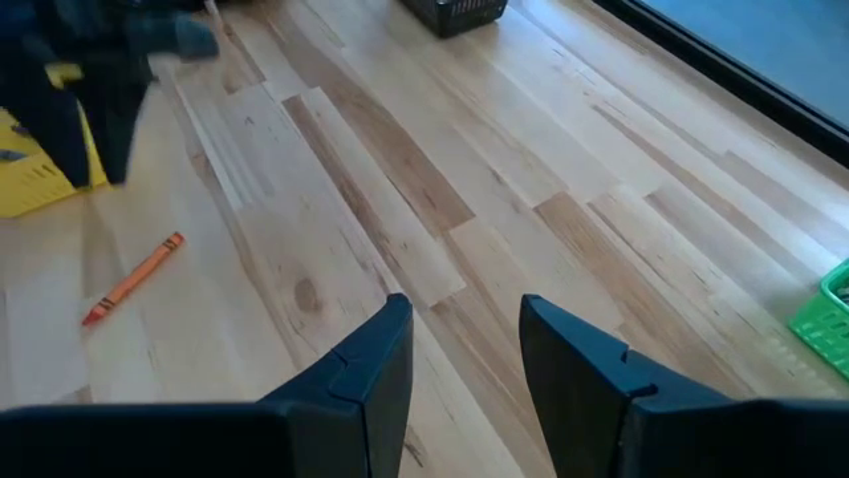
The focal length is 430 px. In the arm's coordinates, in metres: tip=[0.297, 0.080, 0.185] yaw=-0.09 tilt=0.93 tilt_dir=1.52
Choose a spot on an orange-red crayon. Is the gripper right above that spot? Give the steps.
Orange-red crayon: pixel (173, 243)
Where the gripper would land: (465, 434)
Offset right in the image ≈ -0.236 m
Offset up in the image ≈ 0.142 m
Image right, in the arm's axes = (cos(yaw), sin(yaw)) = (cos(-0.09), sin(-0.09)) = (0.996, -0.090)
Image up, in the arm's axes = (-sin(yaw), cos(yaw)) = (0.090, 0.996)
Move = offset right × image right + offset up × image up = -0.236 × (0.996, -0.090) + 0.142 × (0.090, 0.996) = (-0.222, 0.163) m
Goal = tip + move = (0.297, 0.080) + (-0.222, 0.163) = (0.075, 0.243) m
Distance to move = √((-0.222)² + 0.163²) = 0.275 m
Lined up (within 0.02 m)? 0.275 ≥ 0.02, so no
